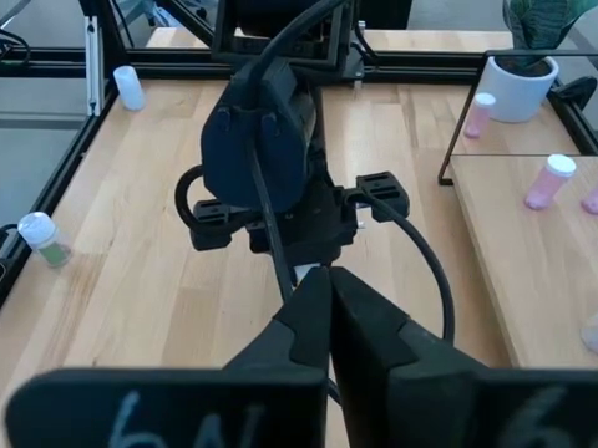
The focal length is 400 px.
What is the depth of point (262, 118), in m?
0.211
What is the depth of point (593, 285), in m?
0.382
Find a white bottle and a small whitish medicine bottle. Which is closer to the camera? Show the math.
White bottle: at (131, 92), depth ≈ 63.5 cm
Small whitish medicine bottle: at (36, 228), depth ≈ 42.8 cm
Compare the depths: 42.8 < 63.5
Answer: small whitish medicine bottle
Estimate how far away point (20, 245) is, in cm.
47.2
